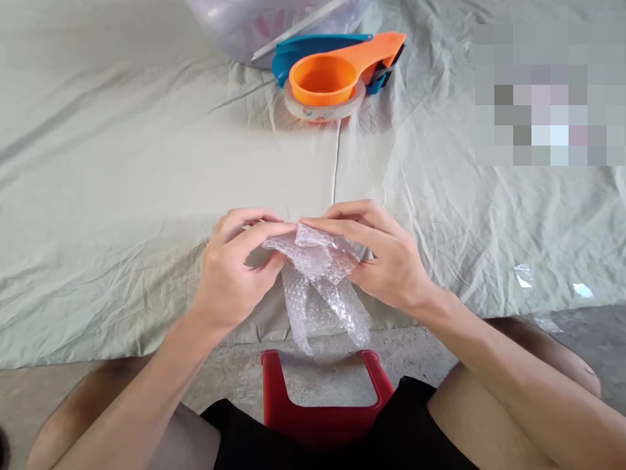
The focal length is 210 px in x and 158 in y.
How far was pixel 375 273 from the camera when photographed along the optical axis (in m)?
0.18

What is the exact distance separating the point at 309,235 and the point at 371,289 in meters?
0.09

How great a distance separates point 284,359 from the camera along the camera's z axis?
673 mm

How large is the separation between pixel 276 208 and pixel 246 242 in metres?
0.12

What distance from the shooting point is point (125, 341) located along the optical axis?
0.21 m

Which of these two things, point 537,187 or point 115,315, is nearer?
point 115,315

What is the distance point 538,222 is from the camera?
0.30 meters

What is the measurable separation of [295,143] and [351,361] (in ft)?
2.82

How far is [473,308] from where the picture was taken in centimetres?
26.9

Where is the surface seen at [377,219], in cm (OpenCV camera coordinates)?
(5.3, -1.7, 18.1)

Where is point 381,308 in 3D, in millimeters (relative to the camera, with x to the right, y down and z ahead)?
(78, 113, 251)

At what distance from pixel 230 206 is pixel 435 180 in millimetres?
270

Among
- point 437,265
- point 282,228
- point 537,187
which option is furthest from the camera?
point 537,187

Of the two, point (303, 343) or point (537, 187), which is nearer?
point (303, 343)

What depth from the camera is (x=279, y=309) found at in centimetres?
23.6

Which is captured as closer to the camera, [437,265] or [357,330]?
[357,330]

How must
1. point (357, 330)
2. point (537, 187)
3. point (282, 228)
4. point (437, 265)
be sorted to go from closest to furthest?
point (282, 228), point (357, 330), point (437, 265), point (537, 187)

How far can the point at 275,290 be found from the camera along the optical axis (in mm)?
236

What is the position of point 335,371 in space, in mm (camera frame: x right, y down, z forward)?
(72, 597, 692)

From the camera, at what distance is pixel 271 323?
0.23 m

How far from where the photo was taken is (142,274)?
0.22 meters

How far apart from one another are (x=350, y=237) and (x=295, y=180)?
0.478 ft

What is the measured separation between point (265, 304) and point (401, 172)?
279mm
